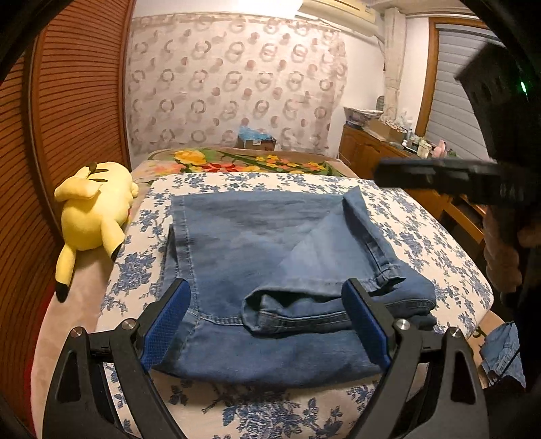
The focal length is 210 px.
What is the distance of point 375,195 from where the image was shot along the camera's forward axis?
470 millimetres

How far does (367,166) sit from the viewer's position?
1789 mm

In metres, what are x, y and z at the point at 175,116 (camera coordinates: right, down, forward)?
(-0.862, -1.059, 1.681)

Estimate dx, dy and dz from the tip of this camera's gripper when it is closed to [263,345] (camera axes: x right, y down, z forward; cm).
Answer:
(-0.1, 5.8, 1.5)

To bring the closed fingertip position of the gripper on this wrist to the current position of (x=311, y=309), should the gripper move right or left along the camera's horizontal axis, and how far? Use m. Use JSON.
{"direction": "right", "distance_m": 0.040}

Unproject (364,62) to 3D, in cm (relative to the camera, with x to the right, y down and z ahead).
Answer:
(109.8, -181.8, 158.4)

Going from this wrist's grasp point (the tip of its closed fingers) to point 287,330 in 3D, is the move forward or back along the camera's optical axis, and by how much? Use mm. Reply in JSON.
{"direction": "forward", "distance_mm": 28}

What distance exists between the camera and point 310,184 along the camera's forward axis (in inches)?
17.94

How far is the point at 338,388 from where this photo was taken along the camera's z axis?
136 mm

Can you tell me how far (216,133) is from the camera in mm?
1867

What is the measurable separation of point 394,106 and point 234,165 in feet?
5.893

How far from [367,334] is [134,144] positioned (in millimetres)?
2331

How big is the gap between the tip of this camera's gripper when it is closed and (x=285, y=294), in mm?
55

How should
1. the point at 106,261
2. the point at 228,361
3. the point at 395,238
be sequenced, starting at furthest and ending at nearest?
the point at 106,261, the point at 395,238, the point at 228,361

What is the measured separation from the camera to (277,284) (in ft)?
0.585

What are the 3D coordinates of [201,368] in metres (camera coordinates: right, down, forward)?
(-0.043, 0.096, 0.113)

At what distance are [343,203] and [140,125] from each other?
2127 mm

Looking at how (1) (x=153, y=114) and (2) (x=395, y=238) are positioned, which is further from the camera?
(1) (x=153, y=114)

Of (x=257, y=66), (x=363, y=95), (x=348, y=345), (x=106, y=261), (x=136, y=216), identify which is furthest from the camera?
(x=363, y=95)

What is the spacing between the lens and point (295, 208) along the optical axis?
0.284 meters

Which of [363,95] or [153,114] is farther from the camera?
[363,95]

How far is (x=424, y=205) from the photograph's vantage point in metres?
1.196

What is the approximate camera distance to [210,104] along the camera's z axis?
1.691m

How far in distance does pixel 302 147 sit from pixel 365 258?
209.0 cm

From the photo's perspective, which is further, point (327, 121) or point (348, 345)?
point (327, 121)

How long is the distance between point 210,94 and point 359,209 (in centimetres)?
193.3

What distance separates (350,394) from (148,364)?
0.172 m
